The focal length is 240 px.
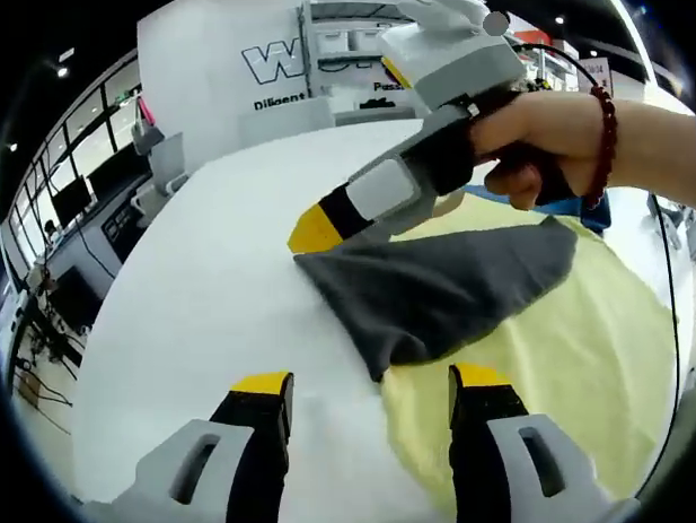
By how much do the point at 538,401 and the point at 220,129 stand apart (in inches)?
107.83

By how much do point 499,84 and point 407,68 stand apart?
46mm

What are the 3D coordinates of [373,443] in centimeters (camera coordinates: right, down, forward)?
(1.4, 10.4, 10.8)

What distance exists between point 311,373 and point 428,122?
16.2 cm

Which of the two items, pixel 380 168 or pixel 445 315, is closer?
pixel 380 168

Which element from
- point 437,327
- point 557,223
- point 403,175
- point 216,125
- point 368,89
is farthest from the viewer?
point 368,89

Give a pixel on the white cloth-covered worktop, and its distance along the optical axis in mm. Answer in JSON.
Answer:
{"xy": [205, 275], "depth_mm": 243}

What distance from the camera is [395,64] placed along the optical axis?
9.3 centimetres

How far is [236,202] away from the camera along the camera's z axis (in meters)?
0.387

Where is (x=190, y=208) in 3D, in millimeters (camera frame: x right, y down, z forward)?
(-338, -113, 422)

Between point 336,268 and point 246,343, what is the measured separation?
0.102m

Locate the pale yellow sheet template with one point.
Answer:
(579, 355)

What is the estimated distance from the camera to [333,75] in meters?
1.958

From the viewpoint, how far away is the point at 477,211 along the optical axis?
0.264m

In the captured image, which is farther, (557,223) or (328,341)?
(557,223)

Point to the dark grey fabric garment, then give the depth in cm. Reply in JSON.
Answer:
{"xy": [443, 290], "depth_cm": 17.9}

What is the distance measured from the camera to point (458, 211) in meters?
0.268

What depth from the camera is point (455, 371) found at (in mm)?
89

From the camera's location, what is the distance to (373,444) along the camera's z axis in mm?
107

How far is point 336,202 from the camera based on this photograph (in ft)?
0.442
